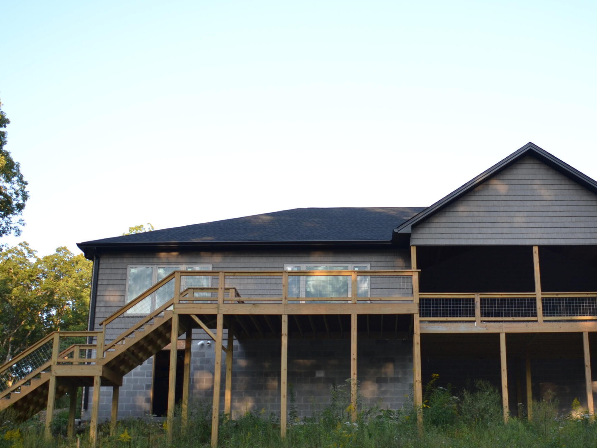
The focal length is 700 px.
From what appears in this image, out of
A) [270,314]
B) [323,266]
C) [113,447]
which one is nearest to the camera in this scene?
[113,447]

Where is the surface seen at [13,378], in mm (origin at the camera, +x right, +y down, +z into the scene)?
(-7039, 3853, 18039)

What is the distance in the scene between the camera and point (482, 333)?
19246 mm

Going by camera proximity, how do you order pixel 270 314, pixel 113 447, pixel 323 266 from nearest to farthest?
1. pixel 113 447
2. pixel 270 314
3. pixel 323 266

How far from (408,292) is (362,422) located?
4911mm

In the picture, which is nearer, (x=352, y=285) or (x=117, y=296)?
(x=352, y=285)

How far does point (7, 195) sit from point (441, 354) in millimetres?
20524

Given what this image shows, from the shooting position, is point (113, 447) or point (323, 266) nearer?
point (113, 447)

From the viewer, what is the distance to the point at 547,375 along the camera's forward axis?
21878mm

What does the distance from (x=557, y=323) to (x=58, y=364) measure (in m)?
13.1

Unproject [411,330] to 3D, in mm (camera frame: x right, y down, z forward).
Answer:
(3251, 3069, 19962)

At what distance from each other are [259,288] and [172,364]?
14.0 feet

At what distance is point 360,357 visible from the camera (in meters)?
20.7

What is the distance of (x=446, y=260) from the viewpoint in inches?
909

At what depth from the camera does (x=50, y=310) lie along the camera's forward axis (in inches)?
1609

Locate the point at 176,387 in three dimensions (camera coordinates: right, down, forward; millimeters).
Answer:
(-3610, 4894, 21185)

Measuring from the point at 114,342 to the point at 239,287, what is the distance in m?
4.40

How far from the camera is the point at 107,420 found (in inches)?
808

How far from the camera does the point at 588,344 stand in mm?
18748

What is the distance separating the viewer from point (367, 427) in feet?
52.0

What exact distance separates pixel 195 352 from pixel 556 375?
1139cm

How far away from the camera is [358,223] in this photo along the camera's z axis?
23908 millimetres
